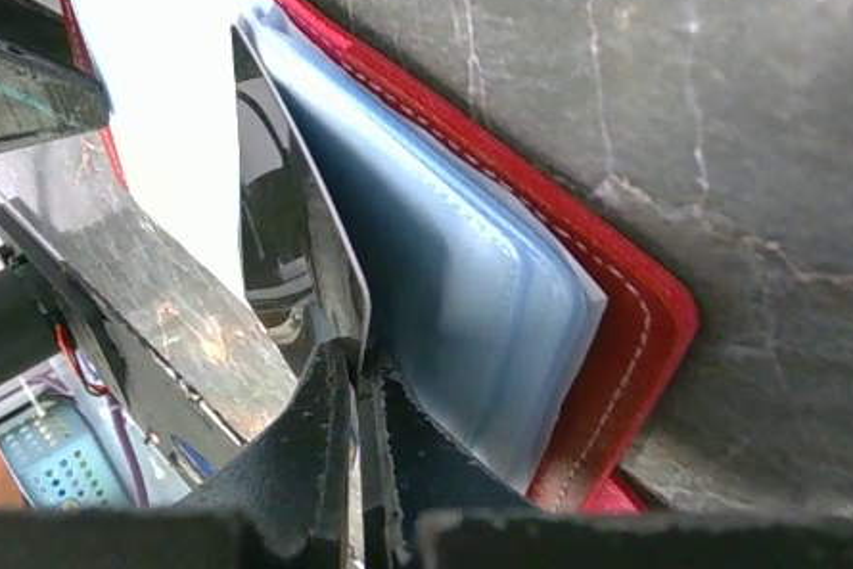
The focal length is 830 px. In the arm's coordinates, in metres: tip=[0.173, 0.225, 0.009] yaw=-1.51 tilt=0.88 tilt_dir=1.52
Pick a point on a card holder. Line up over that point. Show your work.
Card holder: at (650, 315)
Going straight down, the gripper lands at: (397, 332)
Offset right in the picture ≈ 0.045 m
Offset up in the picture ≈ 0.049 m
Picture right, in the arm's axes = (cos(yaw), sin(yaw)) = (cos(-1.51), sin(-1.51)) = (0.061, -0.998)
Picture up, in the arm's axes = (-sin(yaw), cos(yaw)) = (0.998, 0.061)
Move = offset right * picture right + offset up * picture up = 0.045 * (0.061, -0.998) + 0.049 * (0.998, 0.061) = (0.052, -0.042) m
New position = tip + move = (0.173, 0.225) + (0.052, -0.042) = (0.225, 0.183) m
Length of the move = sqrt(0.052^2 + (-0.042)^2) = 0.067 m
Already lined up (within 0.02 m)? 0.067 >= 0.02, so no
